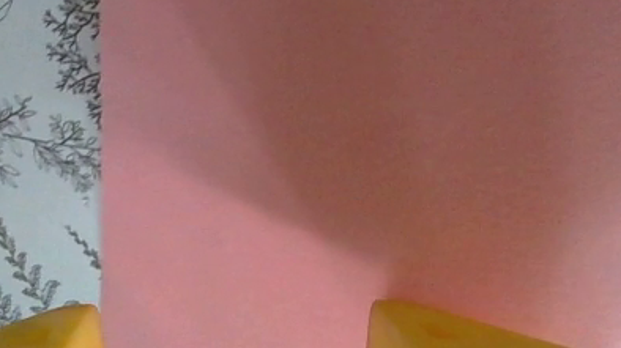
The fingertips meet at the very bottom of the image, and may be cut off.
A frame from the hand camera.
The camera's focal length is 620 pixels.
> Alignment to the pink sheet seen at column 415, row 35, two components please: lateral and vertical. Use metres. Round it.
0.03 right, then 0.04 up
